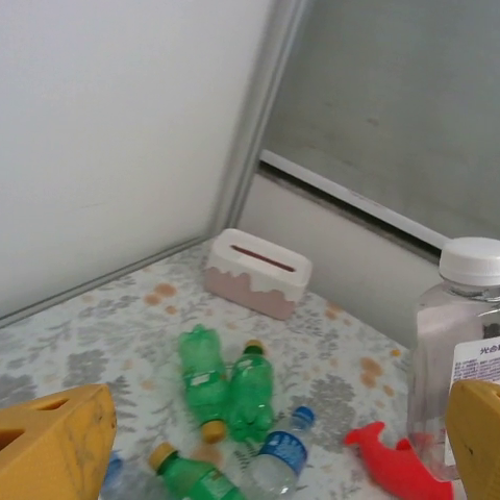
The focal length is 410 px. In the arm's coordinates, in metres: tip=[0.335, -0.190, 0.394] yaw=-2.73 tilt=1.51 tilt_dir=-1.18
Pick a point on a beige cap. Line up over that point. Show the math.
Beige cap: pixel (158, 455)
Where the gripper would land: below the picture
Error right in the picture ≈ -0.024 m
Error up in the picture ≈ 0.210 m
Picture right, in the arm's axes = (cos(yaw), sin(yaw)) = (cos(-2.73), sin(-2.73)) = (-0.916, -0.400)
Picture up, in the arm's axes = (-sin(yaw), cos(yaw)) = (0.400, -0.916)
Move = error right · picture right + error up · picture up = -0.024 · (-0.916, -0.400) + 0.210 · (0.400, -0.916) = (0.106, -0.183) m
Target = tip + move = (0.335, -0.190) + (0.106, -0.183) = (0.441, -0.373) m
Distance to move = √(0.106² + (-0.183)²) = 0.211 m
Lined up already (within 0.02 m)? 0.211 ≥ 0.02, so no
